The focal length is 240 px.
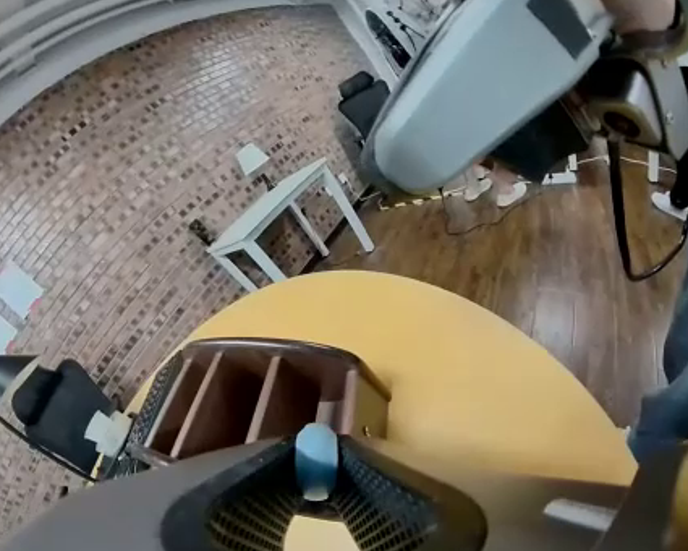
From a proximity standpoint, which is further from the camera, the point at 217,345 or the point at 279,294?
the point at 279,294

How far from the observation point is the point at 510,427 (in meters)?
0.128

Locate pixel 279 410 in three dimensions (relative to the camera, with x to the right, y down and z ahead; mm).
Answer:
(-42, 88, 140)

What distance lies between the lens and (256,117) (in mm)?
1871

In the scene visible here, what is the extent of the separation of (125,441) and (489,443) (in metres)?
0.675

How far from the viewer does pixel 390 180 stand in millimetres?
81

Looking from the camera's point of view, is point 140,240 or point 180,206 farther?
point 180,206

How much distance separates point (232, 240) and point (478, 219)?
60.09 inches

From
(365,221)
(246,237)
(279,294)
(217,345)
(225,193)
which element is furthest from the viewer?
(365,221)

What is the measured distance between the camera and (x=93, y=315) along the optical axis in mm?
1006

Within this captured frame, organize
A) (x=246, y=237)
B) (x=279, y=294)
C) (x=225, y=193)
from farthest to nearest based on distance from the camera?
(x=225, y=193) > (x=246, y=237) > (x=279, y=294)

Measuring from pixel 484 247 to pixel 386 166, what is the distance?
1.508 meters

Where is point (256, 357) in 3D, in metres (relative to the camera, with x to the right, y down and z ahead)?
(-0.065, 0.060, 0.167)

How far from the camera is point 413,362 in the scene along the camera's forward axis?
206 mm

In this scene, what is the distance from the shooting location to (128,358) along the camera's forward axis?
1.131m

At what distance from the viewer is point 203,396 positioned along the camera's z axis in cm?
14.2

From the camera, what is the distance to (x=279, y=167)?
202.3cm

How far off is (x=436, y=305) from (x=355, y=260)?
1732mm

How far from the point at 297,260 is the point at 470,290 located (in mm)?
1414

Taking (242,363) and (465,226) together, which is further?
(465,226)

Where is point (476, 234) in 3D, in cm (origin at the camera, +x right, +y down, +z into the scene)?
(82.0, -27.2, 146.5)

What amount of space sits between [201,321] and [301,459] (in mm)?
1728

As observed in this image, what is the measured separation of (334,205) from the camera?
2485 mm
